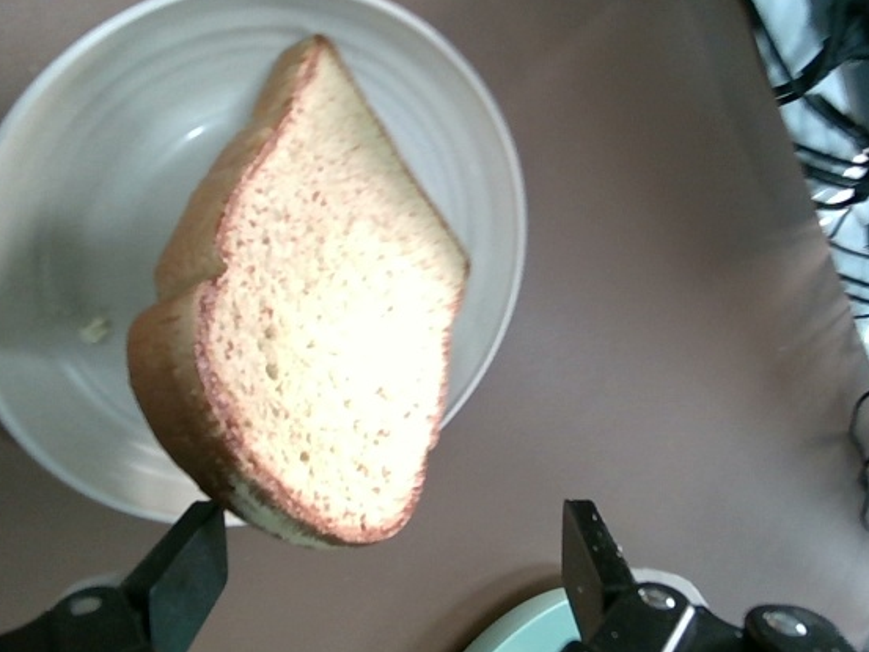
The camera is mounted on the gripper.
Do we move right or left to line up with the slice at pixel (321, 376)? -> That's left.
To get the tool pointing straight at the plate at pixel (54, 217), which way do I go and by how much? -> It needs 4.1 inches to the left and 3.2 inches up.
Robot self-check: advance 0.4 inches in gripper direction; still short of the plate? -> yes
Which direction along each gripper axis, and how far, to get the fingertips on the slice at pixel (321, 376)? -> Using the gripper's own axes, the move from the fingertips to the slice at pixel (321, 376) is 0.8 inches to the left, 1.4 inches up and 0.3 inches forward.
